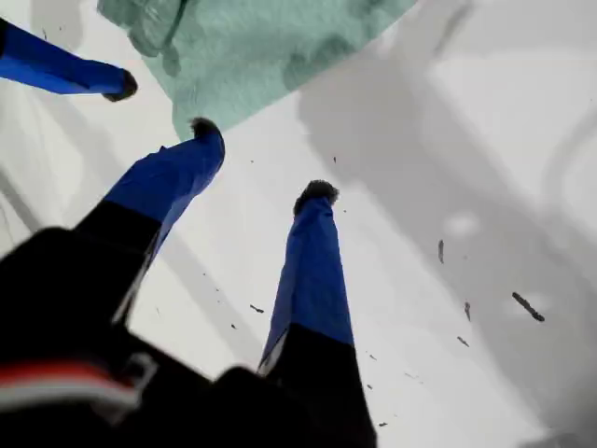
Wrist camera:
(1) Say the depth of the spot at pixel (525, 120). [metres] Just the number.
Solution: 0.158
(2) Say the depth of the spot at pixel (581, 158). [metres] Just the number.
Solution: 0.153
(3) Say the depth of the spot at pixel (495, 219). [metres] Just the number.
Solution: 0.179
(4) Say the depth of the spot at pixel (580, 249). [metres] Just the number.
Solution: 0.168
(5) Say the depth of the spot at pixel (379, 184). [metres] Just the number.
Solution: 0.202
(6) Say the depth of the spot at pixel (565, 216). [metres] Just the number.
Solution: 0.165
